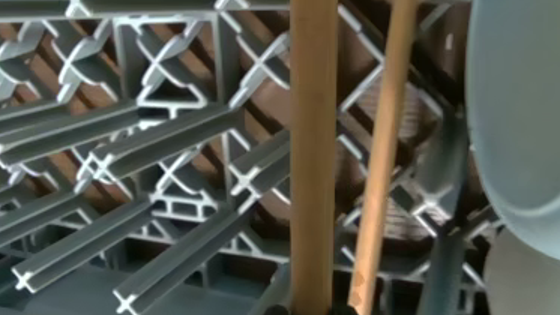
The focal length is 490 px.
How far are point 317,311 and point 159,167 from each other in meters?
0.189

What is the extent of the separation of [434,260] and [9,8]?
182 mm

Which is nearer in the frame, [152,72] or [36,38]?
[152,72]

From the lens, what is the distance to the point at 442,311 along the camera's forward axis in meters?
0.154

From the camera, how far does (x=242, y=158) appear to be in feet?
0.471

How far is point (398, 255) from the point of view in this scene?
22.7 centimetres

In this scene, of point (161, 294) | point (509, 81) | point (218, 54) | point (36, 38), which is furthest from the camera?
point (36, 38)

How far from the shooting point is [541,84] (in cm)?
9.9

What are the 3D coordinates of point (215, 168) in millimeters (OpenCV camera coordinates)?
(-32, 6, 244)

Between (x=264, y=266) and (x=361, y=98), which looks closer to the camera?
(x=361, y=98)

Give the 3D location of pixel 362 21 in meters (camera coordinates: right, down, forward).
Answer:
(0.033, -0.054, 0.192)

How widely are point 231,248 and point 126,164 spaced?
96 mm

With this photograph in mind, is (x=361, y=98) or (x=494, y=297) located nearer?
(x=494, y=297)

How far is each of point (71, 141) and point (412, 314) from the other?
168mm

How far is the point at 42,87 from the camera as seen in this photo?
0.899 feet

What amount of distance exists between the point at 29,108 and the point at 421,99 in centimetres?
19.5

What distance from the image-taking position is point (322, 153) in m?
0.080

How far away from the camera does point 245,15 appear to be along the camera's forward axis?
21.2 cm

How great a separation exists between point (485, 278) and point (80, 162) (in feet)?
0.702

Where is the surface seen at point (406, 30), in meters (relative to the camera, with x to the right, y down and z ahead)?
(0.039, -0.039, 0.149)

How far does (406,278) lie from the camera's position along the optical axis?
0.703 feet

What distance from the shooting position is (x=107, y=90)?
0.248 m

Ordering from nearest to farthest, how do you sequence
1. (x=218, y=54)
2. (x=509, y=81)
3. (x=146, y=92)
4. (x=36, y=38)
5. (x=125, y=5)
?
1. (x=509, y=81)
2. (x=125, y=5)
3. (x=218, y=54)
4. (x=146, y=92)
5. (x=36, y=38)
